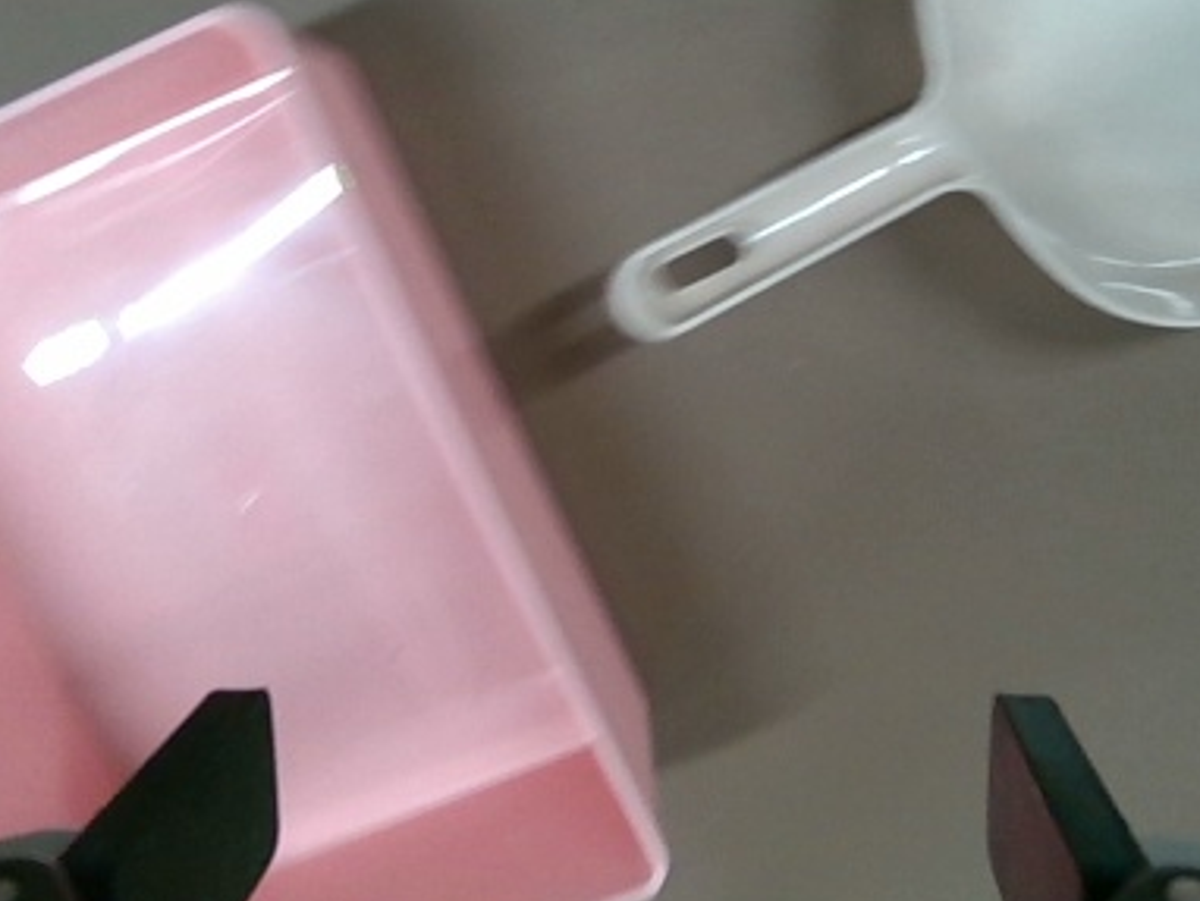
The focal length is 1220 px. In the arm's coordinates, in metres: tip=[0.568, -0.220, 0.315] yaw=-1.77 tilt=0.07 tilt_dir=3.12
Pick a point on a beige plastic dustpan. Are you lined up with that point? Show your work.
Beige plastic dustpan: at (1148, 89)
Where the gripper would land: (671, 341)
Error right in the picture ≈ 0.182 m
Error up in the picture ≈ 0.093 m
Picture right, in the arm's axes = (cos(yaw), sin(yaw)) = (cos(-1.77), sin(-1.77)) = (-0.198, -0.980)
Picture up, in the arm's axes = (-sin(yaw), cos(yaw)) = (0.980, -0.198)
Move = error right * picture right + error up * picture up = 0.182 * (-0.198, -0.980) + 0.093 * (0.980, -0.198) = (0.055, -0.197) m
Target = tip + move = (0.568, -0.220) + (0.055, -0.197) = (0.623, -0.417) m
Distance to move = sqrt(0.055^2 + (-0.197)^2) = 0.205 m
Lined up (within 0.02 m)? 0.205 >= 0.02, so no
